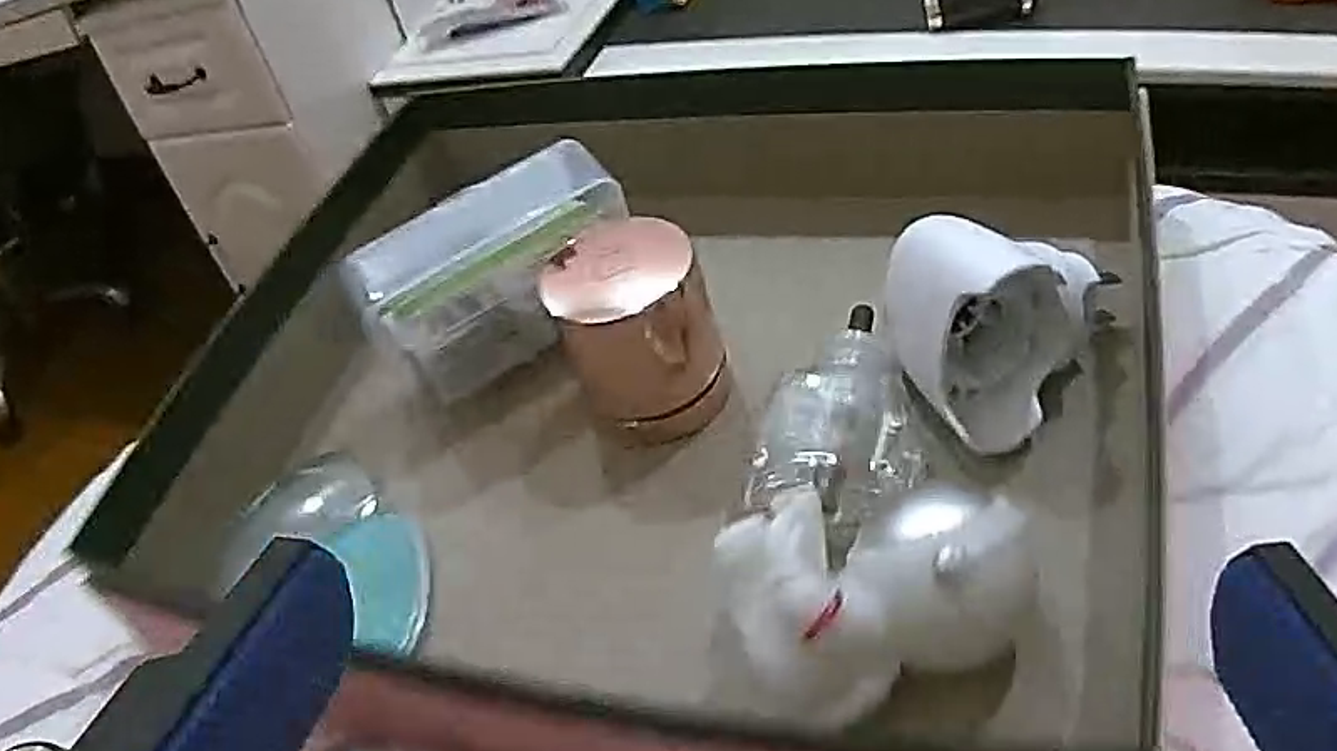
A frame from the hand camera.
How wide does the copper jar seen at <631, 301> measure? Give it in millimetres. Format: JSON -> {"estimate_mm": 42}
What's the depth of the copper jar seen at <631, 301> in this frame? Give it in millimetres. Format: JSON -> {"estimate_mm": 275}
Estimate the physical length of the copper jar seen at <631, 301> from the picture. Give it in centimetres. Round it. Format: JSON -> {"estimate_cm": 7}
